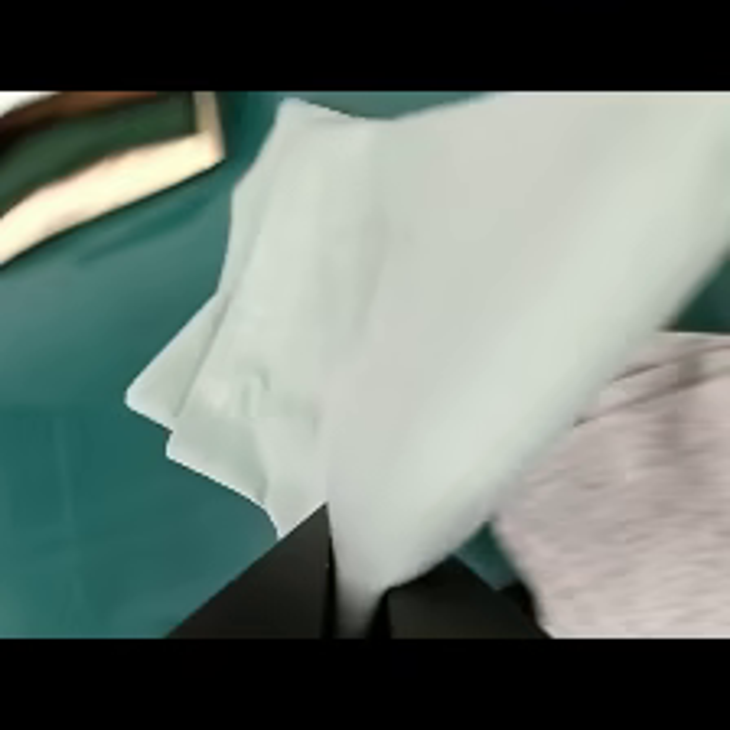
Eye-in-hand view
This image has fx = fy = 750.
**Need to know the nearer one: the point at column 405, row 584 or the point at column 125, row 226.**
The point at column 405, row 584

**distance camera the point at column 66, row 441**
17.6 inches

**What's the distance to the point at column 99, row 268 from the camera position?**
17.0 inches

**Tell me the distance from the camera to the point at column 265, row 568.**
5.0 inches

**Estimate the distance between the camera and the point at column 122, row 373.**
17.1 inches

